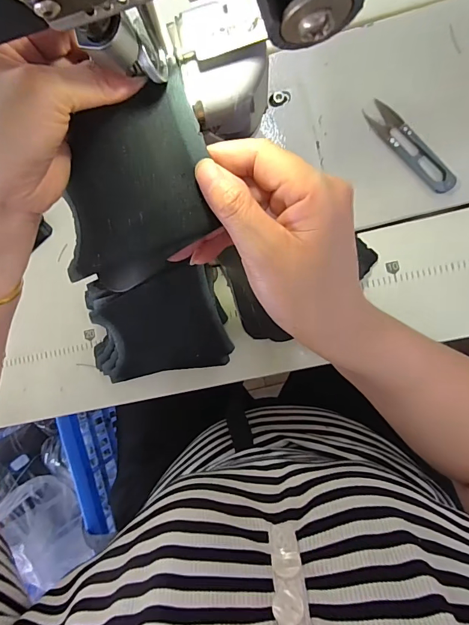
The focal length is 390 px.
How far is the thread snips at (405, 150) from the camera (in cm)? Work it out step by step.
Edge pixels: (374, 101), (455, 186)
Physical size: about 10.5 cm
Size in the image = sqrt((455 - 374)^2 + (186 - 101)^2) = 117 px
Depth = focal length * physical size / size in the image = 390 * 10.5 / 117 = 35.0 cm
